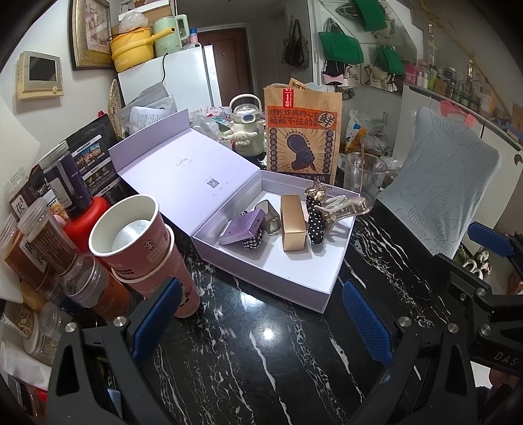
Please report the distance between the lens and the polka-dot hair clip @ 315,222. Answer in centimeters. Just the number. 32.3
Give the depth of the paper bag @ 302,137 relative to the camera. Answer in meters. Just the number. 0.372
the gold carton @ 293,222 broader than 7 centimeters No
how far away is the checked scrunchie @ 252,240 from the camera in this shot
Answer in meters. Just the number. 0.317
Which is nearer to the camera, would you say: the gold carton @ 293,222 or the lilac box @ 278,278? lilac box
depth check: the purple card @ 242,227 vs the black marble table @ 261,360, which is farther purple card
